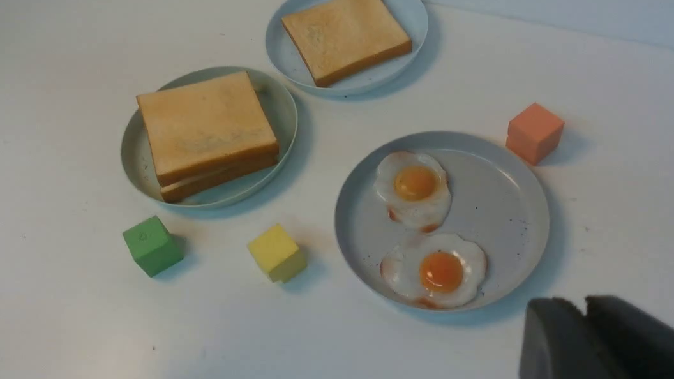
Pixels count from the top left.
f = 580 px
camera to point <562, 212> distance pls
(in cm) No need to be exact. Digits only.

52

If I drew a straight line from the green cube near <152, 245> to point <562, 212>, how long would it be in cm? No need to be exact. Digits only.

37

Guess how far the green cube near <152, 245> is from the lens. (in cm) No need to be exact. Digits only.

52

